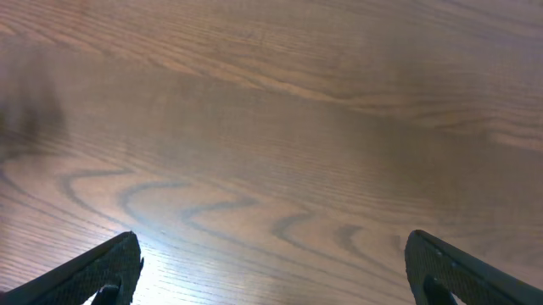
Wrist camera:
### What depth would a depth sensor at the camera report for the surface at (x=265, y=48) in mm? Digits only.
474

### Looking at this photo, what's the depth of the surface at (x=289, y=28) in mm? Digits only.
484

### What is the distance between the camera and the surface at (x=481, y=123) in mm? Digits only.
445

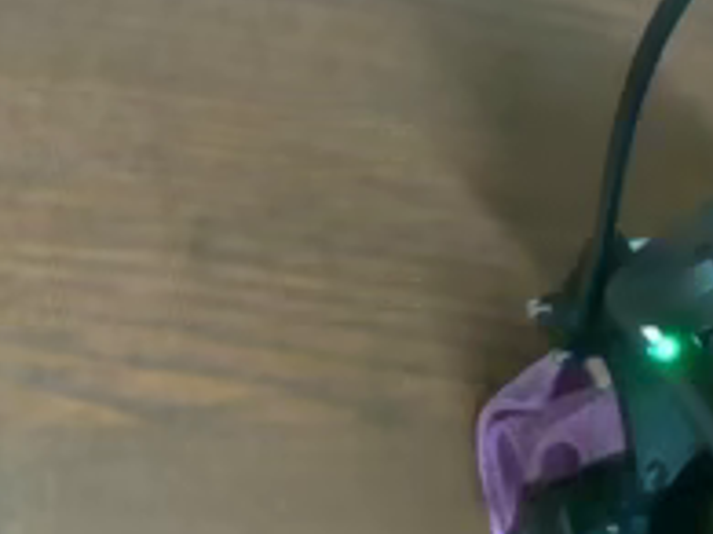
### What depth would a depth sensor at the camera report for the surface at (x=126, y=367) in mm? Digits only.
478

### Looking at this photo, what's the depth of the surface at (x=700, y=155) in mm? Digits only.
560

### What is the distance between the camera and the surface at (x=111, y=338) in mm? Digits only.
481

